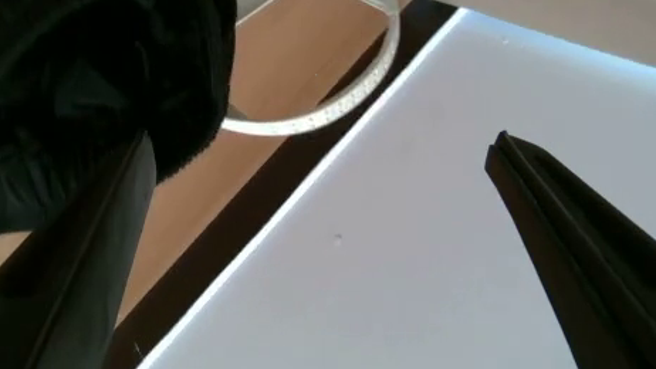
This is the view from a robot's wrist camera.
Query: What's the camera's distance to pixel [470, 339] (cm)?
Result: 57.6cm
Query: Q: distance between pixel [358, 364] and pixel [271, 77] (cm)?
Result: 43.8cm
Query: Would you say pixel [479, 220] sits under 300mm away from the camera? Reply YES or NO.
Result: NO
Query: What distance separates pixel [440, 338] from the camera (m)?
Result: 0.590m
